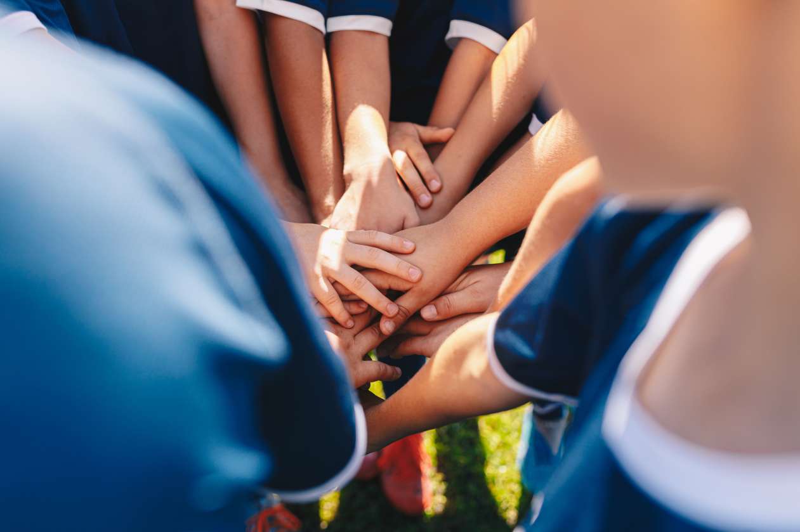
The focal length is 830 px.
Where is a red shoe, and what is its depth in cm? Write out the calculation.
Pixel: (406, 475)
Opposite edges: (401, 439), (412, 514)
Size in the image = sqrt((412 - 401)^2 + (514 - 439)^2) = 76 px
True size ≈ 13.0 cm
Distance from the camera = focal length * true size / size in the image = 830 * 13.0 / 76 = 142.0 cm
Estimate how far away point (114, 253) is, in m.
0.581
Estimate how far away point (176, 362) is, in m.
0.607
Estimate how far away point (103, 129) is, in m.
0.577
